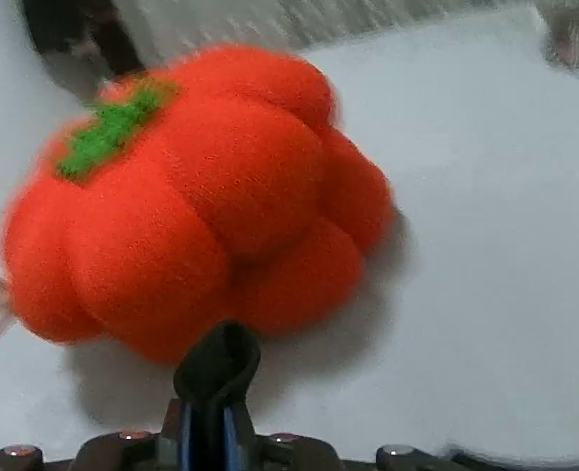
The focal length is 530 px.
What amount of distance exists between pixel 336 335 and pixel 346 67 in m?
0.846

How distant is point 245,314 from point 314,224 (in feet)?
0.349

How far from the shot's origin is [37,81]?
228.9 cm

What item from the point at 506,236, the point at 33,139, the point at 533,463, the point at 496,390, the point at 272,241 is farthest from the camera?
the point at 33,139

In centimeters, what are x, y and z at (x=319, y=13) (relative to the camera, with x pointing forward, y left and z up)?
(219.3, -15.9, 98.5)

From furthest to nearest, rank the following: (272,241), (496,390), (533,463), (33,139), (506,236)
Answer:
(33,139)
(506,236)
(272,241)
(496,390)
(533,463)

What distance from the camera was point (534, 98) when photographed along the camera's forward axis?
0.754 m

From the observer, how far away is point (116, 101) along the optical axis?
1.697 ft

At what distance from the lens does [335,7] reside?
2.156 m

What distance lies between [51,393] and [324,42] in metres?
2.065

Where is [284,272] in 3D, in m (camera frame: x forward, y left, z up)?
(0.477, 0.004, -0.033)

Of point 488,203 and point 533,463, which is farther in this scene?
point 488,203

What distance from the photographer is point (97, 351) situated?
0.591m

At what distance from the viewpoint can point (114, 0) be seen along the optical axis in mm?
2258

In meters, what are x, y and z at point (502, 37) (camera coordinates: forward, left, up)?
(1.032, -0.478, 0.436)

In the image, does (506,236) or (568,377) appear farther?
(506,236)

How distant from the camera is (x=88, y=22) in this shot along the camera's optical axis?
7.273 ft

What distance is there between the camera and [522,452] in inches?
12.74

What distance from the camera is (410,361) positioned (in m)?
0.432

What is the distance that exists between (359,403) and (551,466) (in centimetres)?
16.8

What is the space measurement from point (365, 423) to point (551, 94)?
624 millimetres

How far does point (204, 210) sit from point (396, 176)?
369 mm

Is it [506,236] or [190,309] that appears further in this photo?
[506,236]
